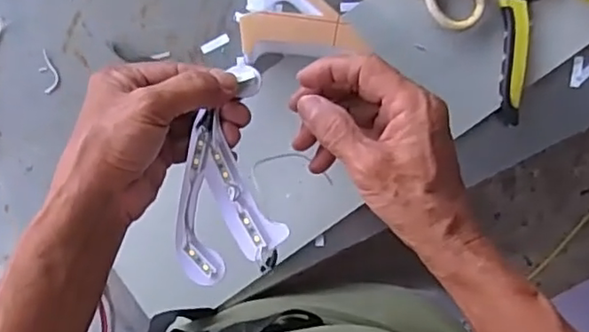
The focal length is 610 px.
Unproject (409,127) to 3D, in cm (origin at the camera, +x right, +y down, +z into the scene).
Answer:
(6.5, -2.2, 36.7)

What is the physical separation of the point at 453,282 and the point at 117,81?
238 millimetres

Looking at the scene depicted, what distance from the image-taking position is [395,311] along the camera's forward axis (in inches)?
20.07

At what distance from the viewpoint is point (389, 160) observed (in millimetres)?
366

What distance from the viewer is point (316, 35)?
1.588ft

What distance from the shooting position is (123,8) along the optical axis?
1.712ft

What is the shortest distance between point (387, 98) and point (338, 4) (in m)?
0.180

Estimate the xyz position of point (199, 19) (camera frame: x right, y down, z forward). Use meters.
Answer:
(-0.085, -0.127, 0.525)

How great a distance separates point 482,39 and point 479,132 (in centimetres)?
7.7

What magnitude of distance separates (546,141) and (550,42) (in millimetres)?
81

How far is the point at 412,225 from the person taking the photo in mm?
370

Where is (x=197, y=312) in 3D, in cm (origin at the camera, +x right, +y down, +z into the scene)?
(-8.3, 12.3, 49.8)

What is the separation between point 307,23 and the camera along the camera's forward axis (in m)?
0.484

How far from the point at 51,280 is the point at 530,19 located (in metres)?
0.425

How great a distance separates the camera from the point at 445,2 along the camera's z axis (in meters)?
0.527

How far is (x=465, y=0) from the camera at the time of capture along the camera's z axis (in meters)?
0.520

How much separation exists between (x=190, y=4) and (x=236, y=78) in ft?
0.569

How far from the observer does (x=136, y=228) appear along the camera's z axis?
52.0cm
